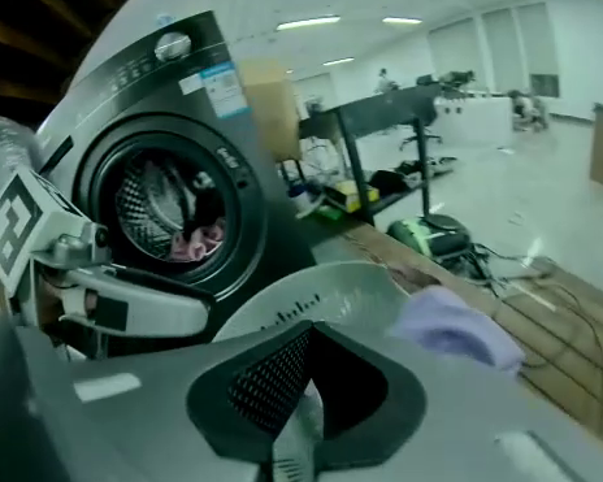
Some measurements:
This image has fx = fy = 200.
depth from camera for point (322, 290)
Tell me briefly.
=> About 0.35 m.
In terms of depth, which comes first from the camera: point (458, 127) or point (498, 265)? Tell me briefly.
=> Point (498, 265) is closer.
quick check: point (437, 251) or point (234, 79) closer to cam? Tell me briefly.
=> Point (234, 79) is closer to the camera.
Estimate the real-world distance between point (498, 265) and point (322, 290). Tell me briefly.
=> My estimate is 0.95 m.
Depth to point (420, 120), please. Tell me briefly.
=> That's 0.74 m.
